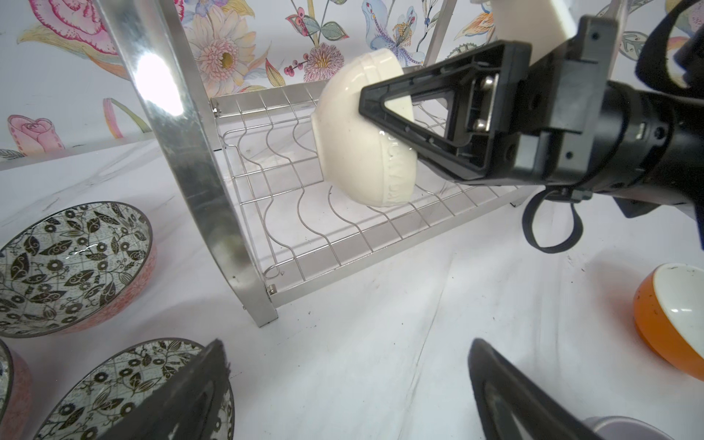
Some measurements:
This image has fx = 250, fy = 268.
### Looking down the gripper's axis, how far ahead of the tips is the held bowl at <354, 145>?
11.2cm

### Operator question: how far should I jog the arm left/right and up/down to center on the held bowl at <354, 145>?
Right: 0.6cm; up: 5.1cm

